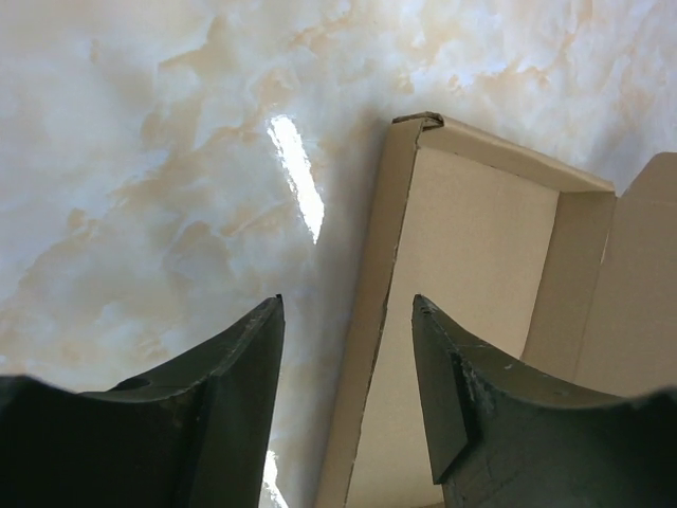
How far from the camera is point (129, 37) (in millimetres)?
129

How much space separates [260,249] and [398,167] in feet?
0.212

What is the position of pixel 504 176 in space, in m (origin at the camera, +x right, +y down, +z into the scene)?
(0.085, -0.042, 0.218)

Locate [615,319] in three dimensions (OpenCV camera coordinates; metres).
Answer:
(0.145, 0.034, 0.219)

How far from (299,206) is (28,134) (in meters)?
0.090

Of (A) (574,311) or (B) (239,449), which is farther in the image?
(A) (574,311)

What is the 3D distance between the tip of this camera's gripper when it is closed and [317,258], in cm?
3.3

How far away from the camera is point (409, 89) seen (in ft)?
0.600

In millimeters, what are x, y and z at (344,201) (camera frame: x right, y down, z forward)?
(0, -23, 177)

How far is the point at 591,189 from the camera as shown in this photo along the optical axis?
0.233 m

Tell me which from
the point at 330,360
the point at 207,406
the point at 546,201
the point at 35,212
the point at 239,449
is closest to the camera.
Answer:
the point at 207,406

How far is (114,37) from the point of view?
0.417ft

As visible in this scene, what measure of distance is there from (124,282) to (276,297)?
52mm

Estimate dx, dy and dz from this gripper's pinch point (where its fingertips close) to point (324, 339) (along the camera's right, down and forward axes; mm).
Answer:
(-10, 18, 34)

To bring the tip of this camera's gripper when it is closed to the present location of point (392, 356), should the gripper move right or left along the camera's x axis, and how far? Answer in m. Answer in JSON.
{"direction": "right", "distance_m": 0.023}

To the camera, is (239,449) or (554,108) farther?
(554,108)

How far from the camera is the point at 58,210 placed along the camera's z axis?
0.128 metres

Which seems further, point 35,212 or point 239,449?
point 35,212

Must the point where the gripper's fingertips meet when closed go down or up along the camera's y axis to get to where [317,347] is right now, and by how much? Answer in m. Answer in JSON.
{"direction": "down", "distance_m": 0.022}

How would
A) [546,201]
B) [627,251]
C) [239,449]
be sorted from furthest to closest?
[546,201]
[627,251]
[239,449]

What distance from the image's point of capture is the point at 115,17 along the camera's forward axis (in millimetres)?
126

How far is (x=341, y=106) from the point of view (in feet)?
0.551

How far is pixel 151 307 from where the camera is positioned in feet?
0.480

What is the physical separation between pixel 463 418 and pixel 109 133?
131mm

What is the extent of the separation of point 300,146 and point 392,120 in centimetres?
4.5

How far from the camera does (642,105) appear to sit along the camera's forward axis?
273mm

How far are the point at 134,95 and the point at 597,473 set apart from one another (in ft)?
0.492
